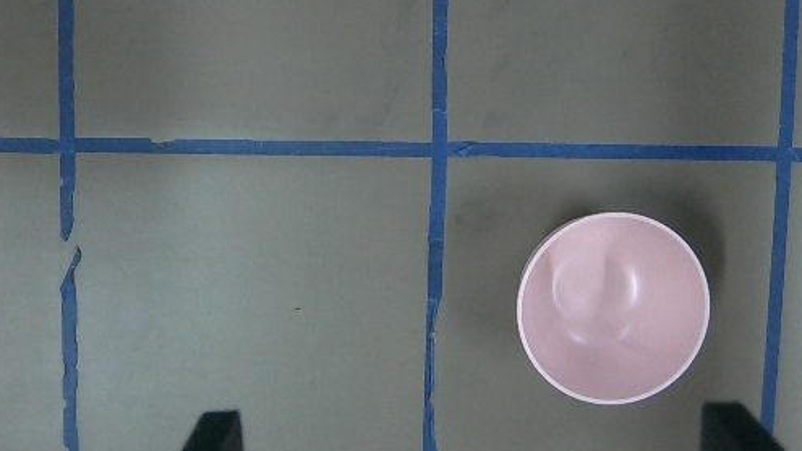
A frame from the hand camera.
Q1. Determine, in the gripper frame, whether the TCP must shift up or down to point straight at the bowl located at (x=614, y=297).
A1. down

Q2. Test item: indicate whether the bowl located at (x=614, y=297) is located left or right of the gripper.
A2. right

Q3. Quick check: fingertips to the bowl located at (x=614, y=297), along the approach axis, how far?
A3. around 34.4 cm

